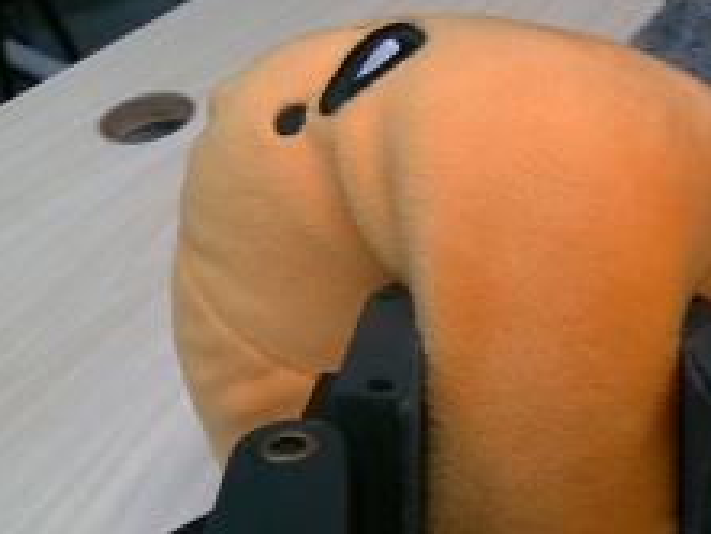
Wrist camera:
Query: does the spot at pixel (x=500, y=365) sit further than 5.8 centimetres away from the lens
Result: yep
